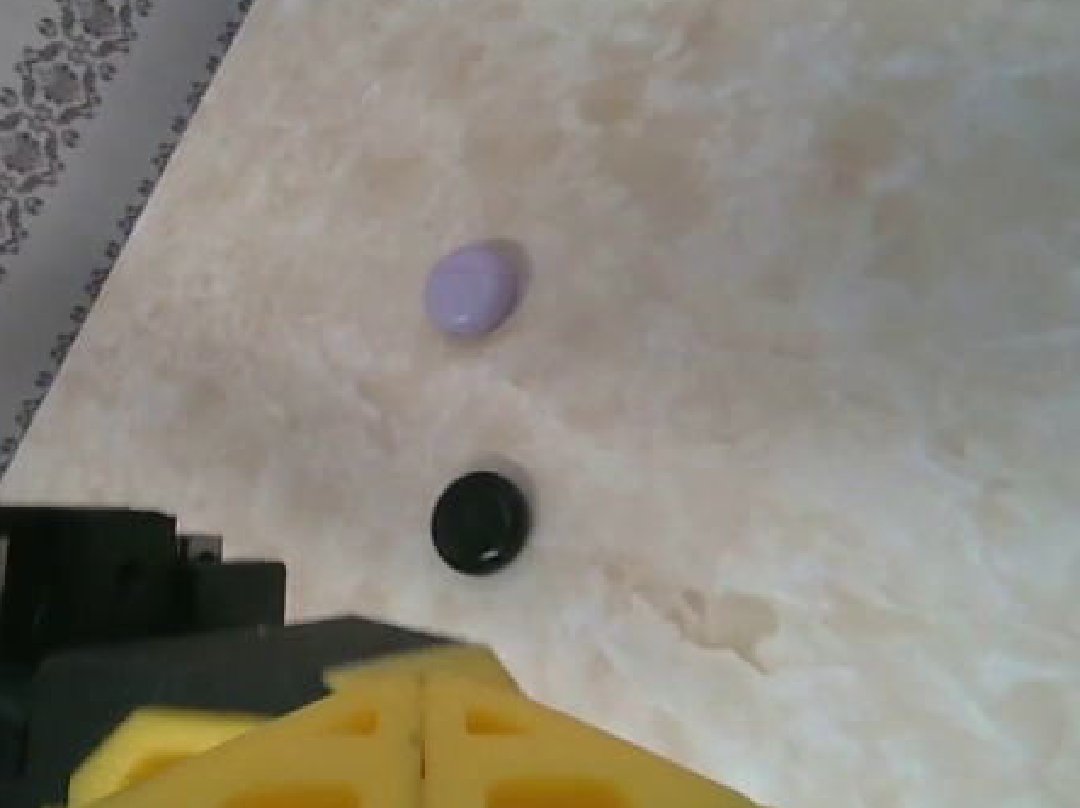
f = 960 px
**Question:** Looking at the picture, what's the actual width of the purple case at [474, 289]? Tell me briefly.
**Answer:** Just about 1.9 inches.

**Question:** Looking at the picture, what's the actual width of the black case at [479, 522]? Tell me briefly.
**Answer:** Just about 1.9 inches.

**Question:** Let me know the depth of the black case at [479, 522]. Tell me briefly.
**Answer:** The depth is 17.4 inches.

